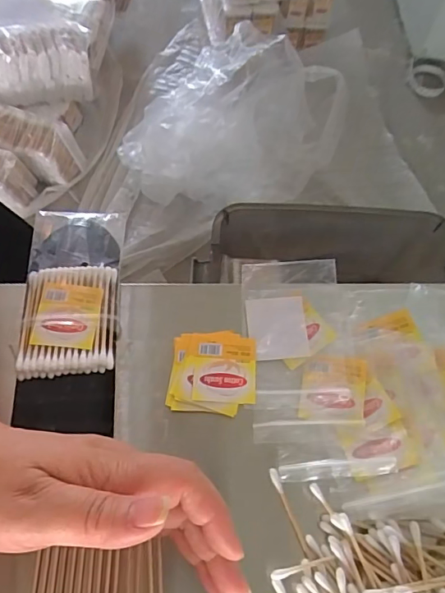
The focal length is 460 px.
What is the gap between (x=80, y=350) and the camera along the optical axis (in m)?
0.295

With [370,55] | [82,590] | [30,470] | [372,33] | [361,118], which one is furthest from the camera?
[372,33]

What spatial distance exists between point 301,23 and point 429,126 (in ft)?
1.203

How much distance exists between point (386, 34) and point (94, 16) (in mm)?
789

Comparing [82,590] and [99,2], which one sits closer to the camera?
[82,590]

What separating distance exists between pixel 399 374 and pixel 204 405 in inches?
5.03

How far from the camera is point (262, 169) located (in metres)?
0.825

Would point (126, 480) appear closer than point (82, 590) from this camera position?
Yes

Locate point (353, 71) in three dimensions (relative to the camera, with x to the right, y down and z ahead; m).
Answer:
(0.302, -0.519, 1.058)

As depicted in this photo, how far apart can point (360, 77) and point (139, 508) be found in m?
1.107

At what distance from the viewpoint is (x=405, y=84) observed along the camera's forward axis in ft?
3.499

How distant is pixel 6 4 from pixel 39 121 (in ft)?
0.731

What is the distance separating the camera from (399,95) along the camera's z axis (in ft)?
3.425

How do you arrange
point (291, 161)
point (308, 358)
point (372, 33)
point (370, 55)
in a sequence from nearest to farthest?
point (308, 358) < point (291, 161) < point (370, 55) < point (372, 33)

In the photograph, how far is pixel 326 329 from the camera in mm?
312

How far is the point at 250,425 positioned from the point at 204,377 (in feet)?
0.136

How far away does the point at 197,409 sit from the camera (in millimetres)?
290

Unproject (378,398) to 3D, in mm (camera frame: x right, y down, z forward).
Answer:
(98, 64, 291)

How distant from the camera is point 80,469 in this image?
0.204 meters

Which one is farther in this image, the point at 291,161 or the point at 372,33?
the point at 372,33

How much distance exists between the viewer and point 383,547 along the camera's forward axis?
0.253m

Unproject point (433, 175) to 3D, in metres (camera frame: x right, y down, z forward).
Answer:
(0.429, -0.246, 0.933)

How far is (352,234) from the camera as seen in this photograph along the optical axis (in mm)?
723
